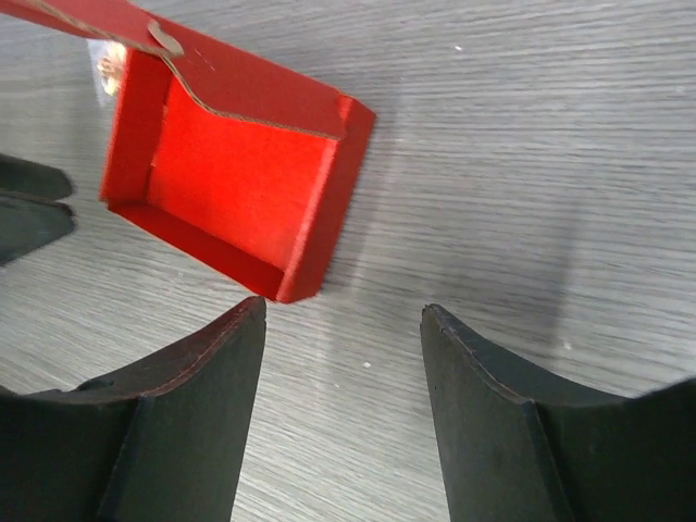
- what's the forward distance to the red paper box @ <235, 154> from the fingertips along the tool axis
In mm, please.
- 87 mm
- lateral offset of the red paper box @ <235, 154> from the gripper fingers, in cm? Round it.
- left: 5 cm
